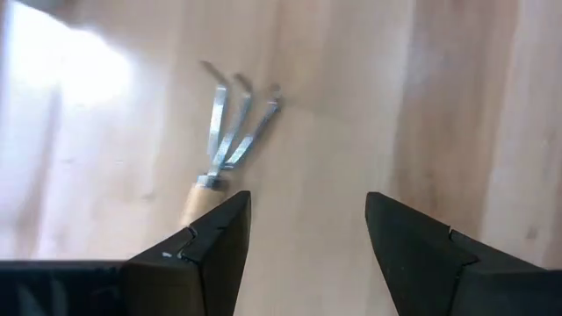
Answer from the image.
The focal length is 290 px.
1. Could you estimate how far the wooden-handled mini rake @ (218,160) is from the camera?
(A) 10.5 in (B) 17.0 in (C) 6.5 in (D) 27.5 in
C
2. Say how far the surface at (306,27) is from the wooden-handled mini rake @ (218,160).
(A) 2.2 in (B) 3.5 in
B
3. What depth does the camera see the surface at (39,204) at?
(A) 15.0 in (B) 54.3 in (C) 28.6 in (D) 7.9 in
D
4. depth from camera for the surface at (202,116)
(A) 3.2 in (B) 6.6 in (C) 1.6 in
B
5. From the camera, how far is the surface at (101,204)?
(A) 14.4 in (B) 55.2 in (C) 7.3 in (D) 28.2 in
C
6. Which of the surface at (62,53) and the surface at (234,232) is the camera farther from?
(A) the surface at (234,232) (B) the surface at (62,53)
B
7. The surface at (234,232) from the surface at (62,53), distance?
(A) 8.2 in (B) 26.3 in (C) 14.7 in (D) 4.6 in
A
8. The surface at (306,27) is how far from the camera?
(A) 2.9 in (B) 6.0 in
B
